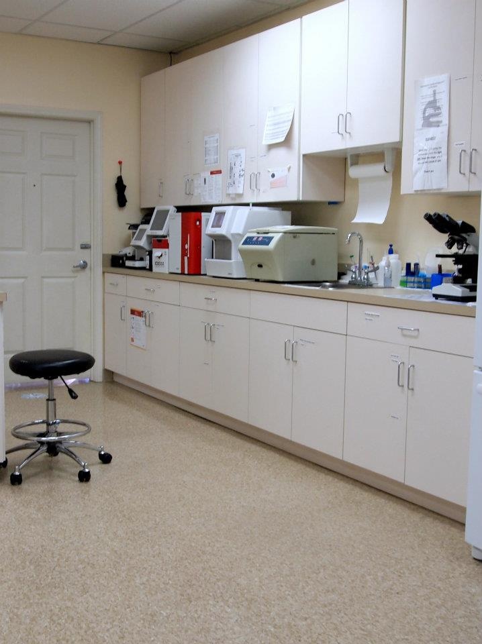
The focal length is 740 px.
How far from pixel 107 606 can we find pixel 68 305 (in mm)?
3704

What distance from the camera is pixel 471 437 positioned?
2.67 metres

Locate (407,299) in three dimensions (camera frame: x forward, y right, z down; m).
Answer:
(3.14, 0.71, -0.10)

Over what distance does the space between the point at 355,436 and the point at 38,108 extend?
3555 mm

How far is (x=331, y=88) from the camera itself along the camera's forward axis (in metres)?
3.90

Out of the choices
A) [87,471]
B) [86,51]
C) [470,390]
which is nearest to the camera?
[470,390]

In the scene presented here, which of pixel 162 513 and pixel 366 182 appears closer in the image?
pixel 162 513

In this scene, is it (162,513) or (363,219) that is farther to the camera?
(363,219)

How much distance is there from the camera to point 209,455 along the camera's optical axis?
397 cm

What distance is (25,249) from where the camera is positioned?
5602mm

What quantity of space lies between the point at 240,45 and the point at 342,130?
1.18 m

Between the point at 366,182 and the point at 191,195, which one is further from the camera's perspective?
the point at 191,195

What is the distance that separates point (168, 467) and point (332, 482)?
836mm

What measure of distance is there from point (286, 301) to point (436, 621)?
1902 millimetres

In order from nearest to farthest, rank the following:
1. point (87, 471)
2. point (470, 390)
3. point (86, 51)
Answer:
point (470, 390) → point (87, 471) → point (86, 51)

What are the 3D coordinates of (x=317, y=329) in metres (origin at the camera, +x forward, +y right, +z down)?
(3.65, 0.38, 0.04)

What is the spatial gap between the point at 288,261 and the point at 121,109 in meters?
2.55

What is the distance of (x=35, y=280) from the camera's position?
223 inches

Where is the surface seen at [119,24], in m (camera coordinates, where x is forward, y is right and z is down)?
(5.07, -0.83, -2.04)

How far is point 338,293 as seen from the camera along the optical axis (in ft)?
11.5

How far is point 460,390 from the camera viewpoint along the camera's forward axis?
293 centimetres

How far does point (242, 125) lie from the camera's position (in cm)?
464

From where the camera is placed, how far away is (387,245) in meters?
4.12
